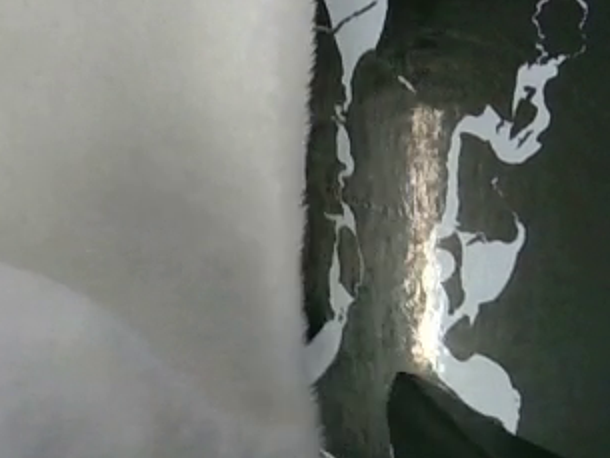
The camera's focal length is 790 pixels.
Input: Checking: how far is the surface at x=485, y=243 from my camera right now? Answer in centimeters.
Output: It's about 17.3 centimeters away.
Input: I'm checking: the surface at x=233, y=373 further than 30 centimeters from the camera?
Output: nope
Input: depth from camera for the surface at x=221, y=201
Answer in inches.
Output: I'd estimate 5.8 inches.
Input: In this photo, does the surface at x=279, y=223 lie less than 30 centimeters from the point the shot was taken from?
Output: yep
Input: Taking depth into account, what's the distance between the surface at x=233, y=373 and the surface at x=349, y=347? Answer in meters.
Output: Approximately 0.031 meters.
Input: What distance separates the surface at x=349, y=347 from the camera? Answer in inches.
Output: About 6.6 inches.
